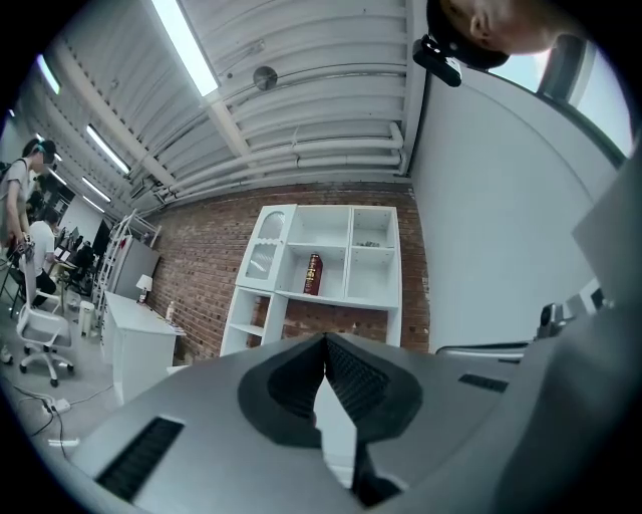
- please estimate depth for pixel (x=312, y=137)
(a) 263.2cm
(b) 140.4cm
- (b) 140.4cm
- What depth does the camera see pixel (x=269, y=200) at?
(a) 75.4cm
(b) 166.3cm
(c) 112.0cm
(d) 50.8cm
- (b) 166.3cm
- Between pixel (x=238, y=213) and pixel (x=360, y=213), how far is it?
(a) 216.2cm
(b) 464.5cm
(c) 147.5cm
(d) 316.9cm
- (c) 147.5cm
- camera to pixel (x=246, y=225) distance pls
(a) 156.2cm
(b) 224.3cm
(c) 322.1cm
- (a) 156.2cm
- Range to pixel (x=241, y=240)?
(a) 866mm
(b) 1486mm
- (b) 1486mm
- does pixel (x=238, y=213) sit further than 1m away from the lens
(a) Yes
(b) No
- (a) Yes
